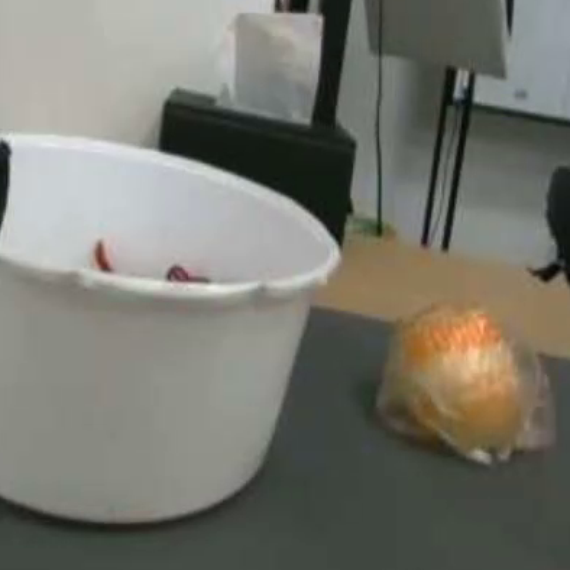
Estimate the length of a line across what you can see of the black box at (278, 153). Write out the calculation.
True span ≈ 19.8 cm
Edges: (169, 97), (349, 190)
Span in pixels = sqrt((349 - 169)^2 + (190 - 97)^2) = 203 px
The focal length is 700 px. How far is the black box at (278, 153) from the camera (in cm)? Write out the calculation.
Distance = focal length * true span / span in pixels = 700 * 19.8 / 203 = 68.3 cm
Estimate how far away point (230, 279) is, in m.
0.447
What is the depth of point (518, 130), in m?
2.968
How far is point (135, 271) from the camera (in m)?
0.473
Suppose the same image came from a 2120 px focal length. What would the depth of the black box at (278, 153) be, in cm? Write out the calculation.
Distance = focal length * true span / span in pixels = 2120 * 19.8 / 203 = 206.8 cm
